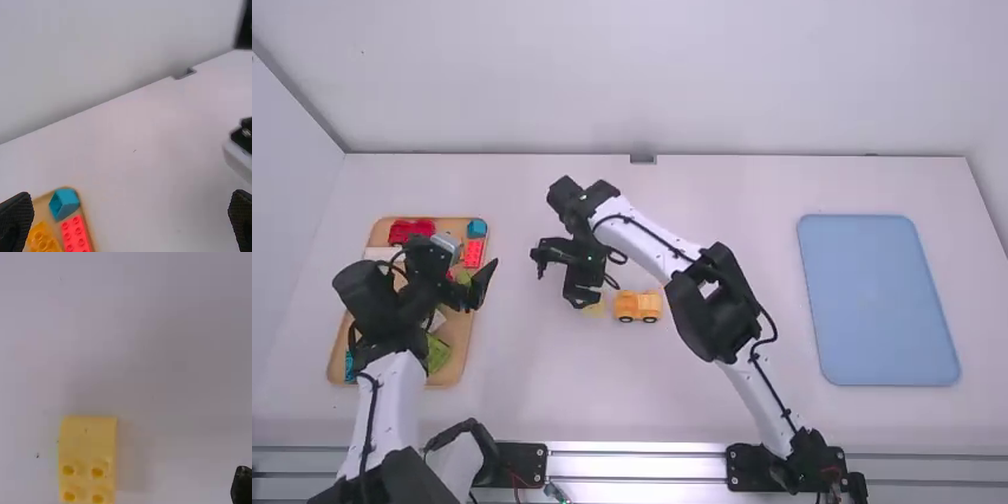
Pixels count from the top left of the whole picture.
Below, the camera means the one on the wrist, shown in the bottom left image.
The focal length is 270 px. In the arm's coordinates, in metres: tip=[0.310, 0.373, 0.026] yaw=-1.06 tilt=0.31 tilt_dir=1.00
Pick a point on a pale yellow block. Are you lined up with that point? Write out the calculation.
Pale yellow block: at (87, 457)
Going straight down, the gripper lands at: (117, 438)
Gap right in the picture ≈ -0.016 m
Gap up in the picture ≈ -0.010 m
Picture right, in the arm's axes = (cos(yaw), sin(yaw)) = (cos(-1.06), sin(-1.06)) = (0.489, -0.872)
Picture up, in the arm's axes = (-sin(yaw), cos(yaw)) = (0.872, 0.489)
Move = gap right × picture right + gap up × picture up = -0.016 × (0.489, -0.872) + (-0.010) × (0.872, 0.489) = (-0.017, 0.009) m
Goal = tip + move = (0.310, 0.373) + (-0.017, 0.009) = (0.293, 0.382) m
Distance to move = √((-0.017)² + 0.009²) = 0.019 m
Lined up (within 0.02 m)? 0.019 < 0.02, so yes
